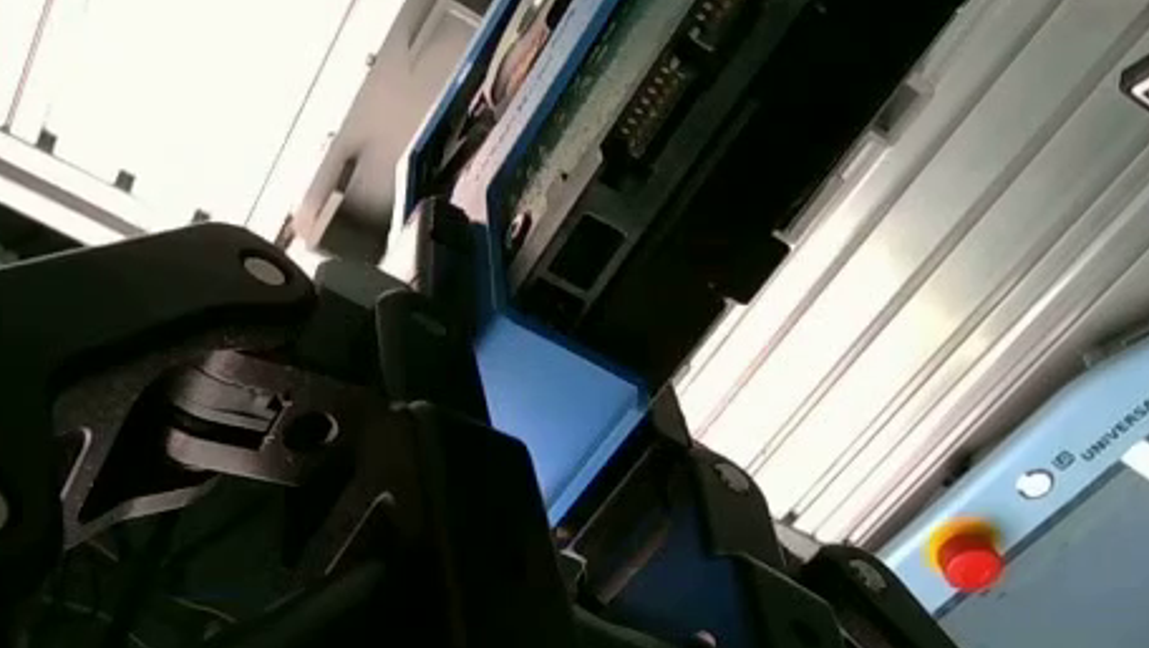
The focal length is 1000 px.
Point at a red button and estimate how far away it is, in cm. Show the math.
Position in the image: (968, 561)
Edge pixels: (957, 535), (984, 589)
Span in the image = √((984 − 957)² + (589 − 535)²) = 60 px
Real span ≈ 3.0 cm
Depth = focal length × real span / span in the image = 1000 × 3.0 / 60 = 50.0 cm
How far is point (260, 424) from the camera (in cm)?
10.9
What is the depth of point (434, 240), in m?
0.15
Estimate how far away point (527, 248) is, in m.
0.13
